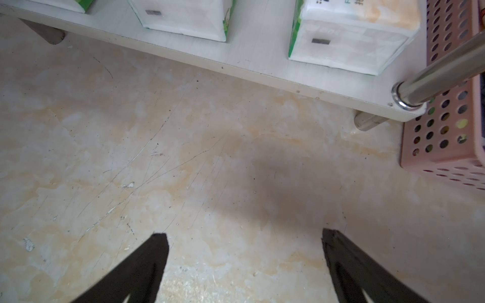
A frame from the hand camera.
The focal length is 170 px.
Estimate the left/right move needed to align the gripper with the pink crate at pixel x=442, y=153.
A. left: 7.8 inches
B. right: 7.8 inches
B
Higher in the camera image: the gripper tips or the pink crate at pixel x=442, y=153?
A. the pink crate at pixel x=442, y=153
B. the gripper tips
A
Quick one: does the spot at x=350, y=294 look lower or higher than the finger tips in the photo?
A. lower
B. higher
A
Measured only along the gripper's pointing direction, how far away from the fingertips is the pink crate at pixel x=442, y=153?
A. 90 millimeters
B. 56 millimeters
A
